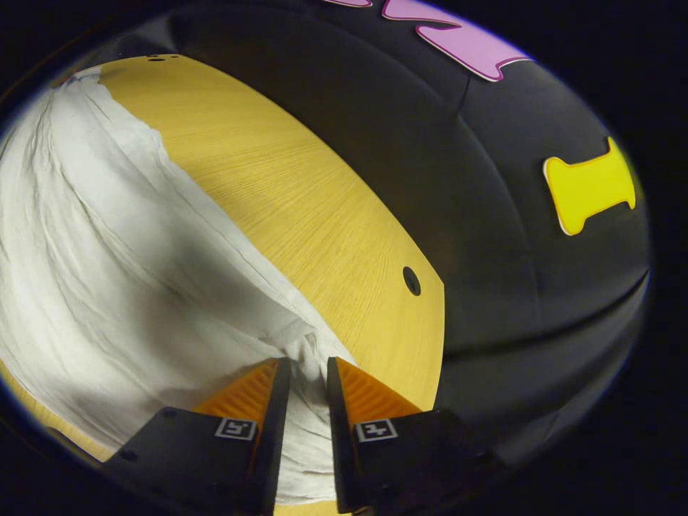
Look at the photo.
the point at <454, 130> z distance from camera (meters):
0.325
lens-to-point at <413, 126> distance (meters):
0.355
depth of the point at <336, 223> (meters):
0.299
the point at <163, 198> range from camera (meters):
0.119
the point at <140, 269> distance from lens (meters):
0.093
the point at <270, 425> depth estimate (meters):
0.062
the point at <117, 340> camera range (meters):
0.066
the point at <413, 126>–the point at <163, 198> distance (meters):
0.421
